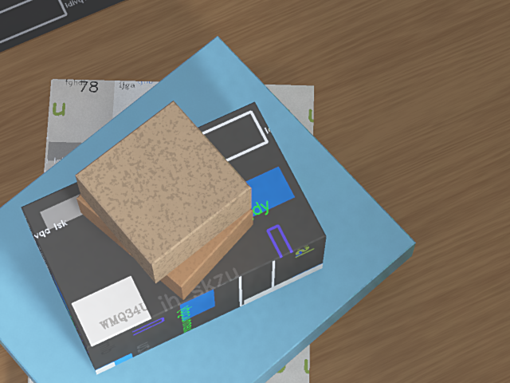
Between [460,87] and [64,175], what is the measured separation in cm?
24.9

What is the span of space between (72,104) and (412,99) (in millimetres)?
206

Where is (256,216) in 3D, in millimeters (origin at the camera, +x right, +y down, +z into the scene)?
(1, 13, 842)

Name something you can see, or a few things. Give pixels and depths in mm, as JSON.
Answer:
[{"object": "box", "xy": [164, 191], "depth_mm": 787}]

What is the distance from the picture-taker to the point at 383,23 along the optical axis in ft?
3.250

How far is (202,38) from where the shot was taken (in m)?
0.987

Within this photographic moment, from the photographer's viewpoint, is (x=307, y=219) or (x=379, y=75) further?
(x=379, y=75)

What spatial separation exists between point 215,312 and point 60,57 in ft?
0.689

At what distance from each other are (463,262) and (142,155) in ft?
0.777

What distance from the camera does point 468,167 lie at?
0.958 metres

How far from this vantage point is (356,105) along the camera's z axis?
3.188 feet

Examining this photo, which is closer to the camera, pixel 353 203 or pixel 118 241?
pixel 118 241

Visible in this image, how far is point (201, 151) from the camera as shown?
0.794m

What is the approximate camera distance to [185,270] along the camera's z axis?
806 mm

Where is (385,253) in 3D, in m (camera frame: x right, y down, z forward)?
(0.073, 0.035, 0.896)

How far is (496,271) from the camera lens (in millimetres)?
936

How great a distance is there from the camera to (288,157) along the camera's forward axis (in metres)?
0.915

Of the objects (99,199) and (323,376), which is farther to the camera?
(323,376)
